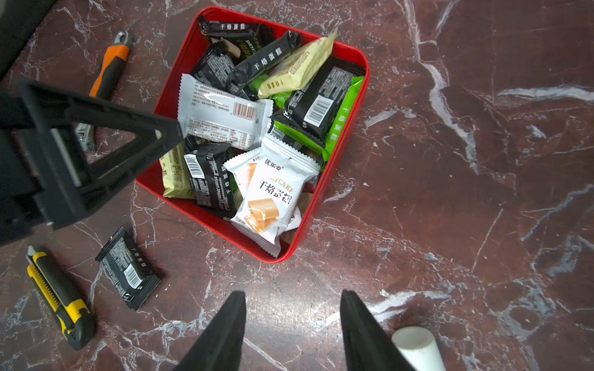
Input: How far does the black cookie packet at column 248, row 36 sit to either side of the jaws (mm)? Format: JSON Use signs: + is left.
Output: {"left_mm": 45}
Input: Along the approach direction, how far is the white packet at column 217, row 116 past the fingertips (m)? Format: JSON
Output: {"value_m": 0.150}
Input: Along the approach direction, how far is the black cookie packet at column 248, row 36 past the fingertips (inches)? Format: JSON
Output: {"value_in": 7.2}
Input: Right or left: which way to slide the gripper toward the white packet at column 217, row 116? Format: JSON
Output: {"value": "left"}
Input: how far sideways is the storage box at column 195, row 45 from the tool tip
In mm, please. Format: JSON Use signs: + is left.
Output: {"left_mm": 106}
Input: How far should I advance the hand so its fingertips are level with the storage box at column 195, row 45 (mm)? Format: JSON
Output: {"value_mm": 197}
